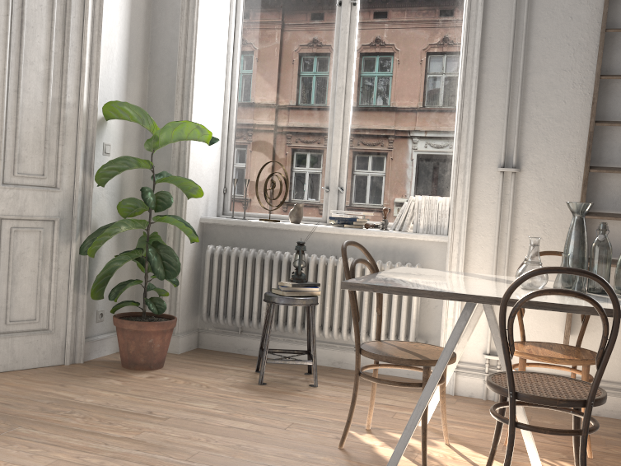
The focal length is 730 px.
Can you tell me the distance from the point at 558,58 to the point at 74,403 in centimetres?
323

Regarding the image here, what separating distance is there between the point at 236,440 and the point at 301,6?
3.24 m

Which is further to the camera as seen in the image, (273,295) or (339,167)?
(339,167)

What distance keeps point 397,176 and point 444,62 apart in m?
0.82

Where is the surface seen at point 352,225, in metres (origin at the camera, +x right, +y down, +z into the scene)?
(0.28, -0.05, 4.85)

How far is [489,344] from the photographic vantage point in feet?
14.0

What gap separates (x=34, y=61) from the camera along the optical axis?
4203 millimetres

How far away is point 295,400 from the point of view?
4.00 m

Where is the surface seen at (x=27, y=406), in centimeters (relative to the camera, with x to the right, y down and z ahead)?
(-138, 85, 356)

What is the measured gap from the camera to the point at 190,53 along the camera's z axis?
4945mm

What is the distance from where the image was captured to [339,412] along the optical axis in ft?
12.6

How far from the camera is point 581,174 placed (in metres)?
4.14

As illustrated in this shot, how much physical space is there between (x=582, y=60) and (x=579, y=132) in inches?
16.1

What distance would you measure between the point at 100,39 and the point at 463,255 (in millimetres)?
2558

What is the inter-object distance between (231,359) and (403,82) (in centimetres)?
222

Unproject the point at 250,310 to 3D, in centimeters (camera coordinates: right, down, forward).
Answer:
(-41, 53, 498)

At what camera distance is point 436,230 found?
469 cm

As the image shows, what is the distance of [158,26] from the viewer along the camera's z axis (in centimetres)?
504

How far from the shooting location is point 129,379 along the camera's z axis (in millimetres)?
4201

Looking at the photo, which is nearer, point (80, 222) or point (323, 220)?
point (80, 222)

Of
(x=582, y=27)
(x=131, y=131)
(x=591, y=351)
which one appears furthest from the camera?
(x=131, y=131)

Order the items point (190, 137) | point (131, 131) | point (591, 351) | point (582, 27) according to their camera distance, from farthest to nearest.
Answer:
point (131, 131) → point (190, 137) → point (582, 27) → point (591, 351)
